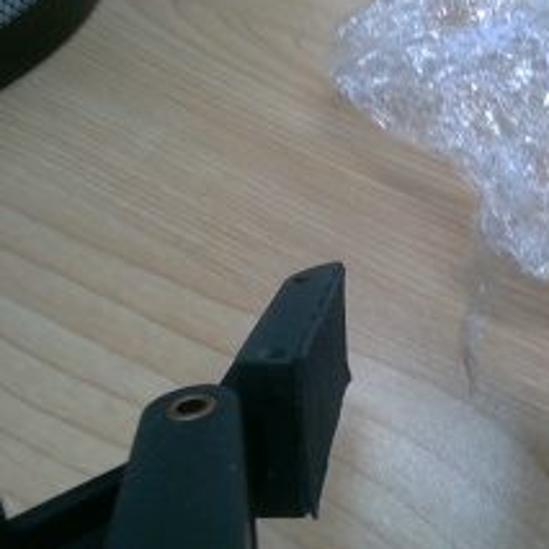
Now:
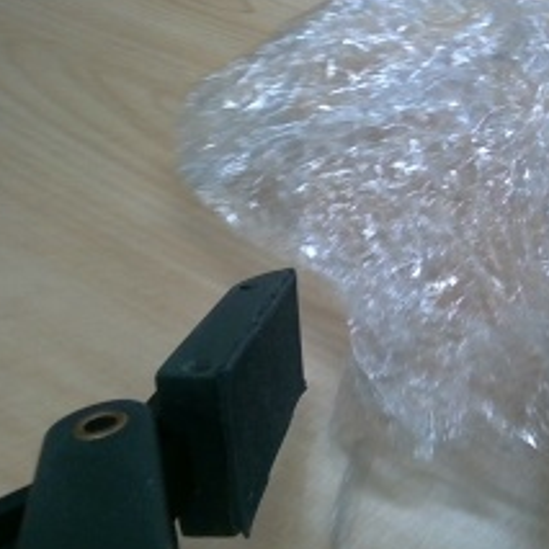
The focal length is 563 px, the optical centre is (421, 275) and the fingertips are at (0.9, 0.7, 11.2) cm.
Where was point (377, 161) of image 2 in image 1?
[493, 73]
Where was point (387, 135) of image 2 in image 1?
[501, 54]
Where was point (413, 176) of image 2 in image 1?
[523, 84]
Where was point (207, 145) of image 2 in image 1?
[356, 62]
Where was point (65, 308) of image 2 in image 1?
[247, 189]
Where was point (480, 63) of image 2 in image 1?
out of view
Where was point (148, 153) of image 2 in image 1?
[296, 81]
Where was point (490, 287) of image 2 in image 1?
out of view
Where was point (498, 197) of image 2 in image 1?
out of view
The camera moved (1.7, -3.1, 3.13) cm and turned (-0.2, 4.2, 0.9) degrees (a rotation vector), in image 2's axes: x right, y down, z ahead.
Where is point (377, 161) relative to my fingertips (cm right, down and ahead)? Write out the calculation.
In image 1: (493, 73)
Lens distortion: small
With the camera's turn undone = (493, 73) rotated by (0.2, -4.2, -0.9) degrees = (448, 71)
Disparity in y = 71 - 161 = -90 px
Pixels from centre = 71 - 275 = -204 px
Depth = (focal length · move down - pixels from centre · move ahead) / disparity = (563 · (-3.1) - (-204) · 3.13) / (-90) = (-1745.3 - (-638.52)) / (-90) = -1106.78 / (-90) = 12.3 cm
Right of the camera = (x - centre x) · depth / focal length = (377 - 421) · 12.3 / 563 = -1.0 cm
Down from the camera = (y - centre y) · depth / focal length = (161 - 275) · 12.3 / 563 = -2.5 cm
Offset = (right, down, depth) - fingertips = (-1.0, -2.5, 12.3) - (0.9, 0.7, 11.2) = (-1.9, -3.2, 1.1) cm
Would the fingertips close on that exact spot? no
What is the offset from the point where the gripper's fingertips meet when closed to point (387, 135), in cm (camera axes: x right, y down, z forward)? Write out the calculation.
In image 1: (501, 54)
Lens distortion: small
With the camera's turn undone = (501, 54) rotated by (0.2, -4.2, -0.9) degrees = (456, 52)
Disparity in y = 52 - 135 = -83 px
Pixels from centre = 52 - 275 = -223 px
Depth = (focal length · move down - pixels from centre · move ahead) / disparity = (563 · (-3.1) - (-223) · 3.13) / (-83) = (-1745.3 - (-697.99)) / (-83) = -1047.31 / (-83) = 12.6 cm
Right of the camera = (x - centre x) · depth / focal length = (387 - 421) · 12.6 / 563 = -0.8 cm
Down from the camera = (y - centre y) · depth / focal length = (135 - 275) · 12.6 / 563 = -3.1 cm
Offset = (right, down, depth) - fingertips = (-0.8, -3.1, 12.6) - (0.9, 0.7, 11.2) = (-1.7, -3.8, 1.4) cm
Would the fingertips close on that exact spot? no
